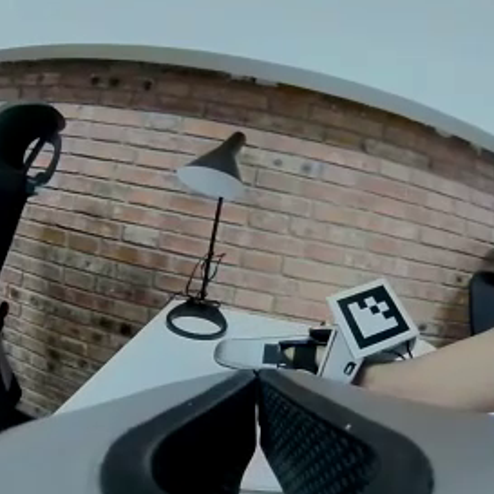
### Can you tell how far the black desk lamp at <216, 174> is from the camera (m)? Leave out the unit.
0.498

